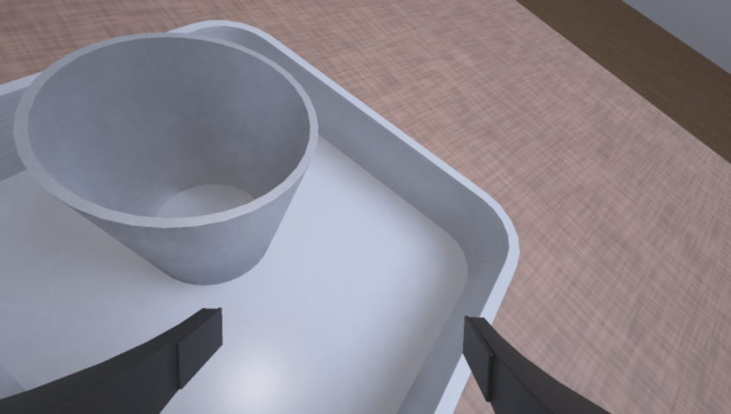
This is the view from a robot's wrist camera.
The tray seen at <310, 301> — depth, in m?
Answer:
~0.173 m
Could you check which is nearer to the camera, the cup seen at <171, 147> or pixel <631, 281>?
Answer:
The cup seen at <171, 147>
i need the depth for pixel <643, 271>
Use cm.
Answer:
~25.8 cm
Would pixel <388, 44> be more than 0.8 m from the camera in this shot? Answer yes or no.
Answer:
No
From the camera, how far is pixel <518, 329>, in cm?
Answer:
~20.1 cm
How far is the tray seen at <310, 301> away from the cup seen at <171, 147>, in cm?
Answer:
~10.2 cm
